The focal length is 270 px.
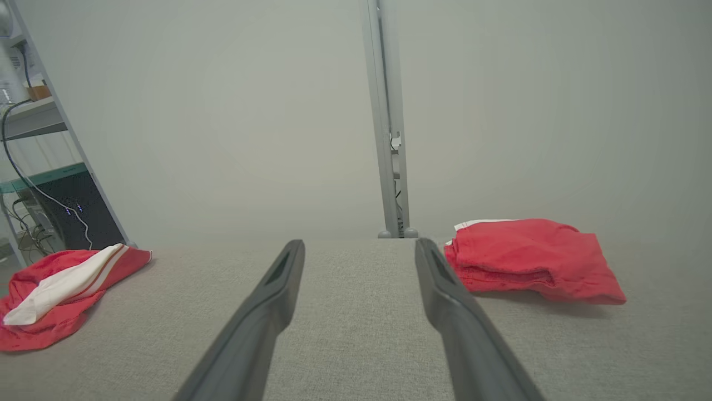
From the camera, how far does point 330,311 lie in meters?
0.312

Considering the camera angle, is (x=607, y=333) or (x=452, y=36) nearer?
(x=607, y=333)

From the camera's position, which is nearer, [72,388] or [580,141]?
[72,388]

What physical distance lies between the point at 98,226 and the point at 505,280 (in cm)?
234.5

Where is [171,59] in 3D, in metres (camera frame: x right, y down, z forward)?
(-0.487, -0.433, 0.711)

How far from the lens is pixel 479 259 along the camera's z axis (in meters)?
0.295

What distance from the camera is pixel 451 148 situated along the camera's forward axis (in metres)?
0.673

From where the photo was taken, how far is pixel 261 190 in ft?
2.705

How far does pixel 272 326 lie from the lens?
0.250 feet

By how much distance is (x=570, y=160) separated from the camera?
2.040 feet

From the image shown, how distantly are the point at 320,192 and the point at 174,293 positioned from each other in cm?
46.6

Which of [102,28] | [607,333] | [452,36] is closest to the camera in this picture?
[607,333]

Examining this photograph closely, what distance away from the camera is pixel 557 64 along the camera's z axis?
55.4 centimetres

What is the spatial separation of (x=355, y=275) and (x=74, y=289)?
1.365 feet

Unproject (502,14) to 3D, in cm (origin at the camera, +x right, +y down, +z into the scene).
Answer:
(29.9, -42.3, 53.9)

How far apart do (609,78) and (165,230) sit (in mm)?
1332

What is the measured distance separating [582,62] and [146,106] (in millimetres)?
1109

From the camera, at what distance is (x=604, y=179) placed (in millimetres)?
622

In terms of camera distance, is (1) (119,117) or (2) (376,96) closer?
(2) (376,96)

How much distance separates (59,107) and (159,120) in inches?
16.13

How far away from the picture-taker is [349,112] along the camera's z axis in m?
0.679

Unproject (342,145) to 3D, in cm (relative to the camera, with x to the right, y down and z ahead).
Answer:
(-3.2, -20.3, 71.7)

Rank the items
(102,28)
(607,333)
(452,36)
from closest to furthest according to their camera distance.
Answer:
(607,333) → (452,36) → (102,28)
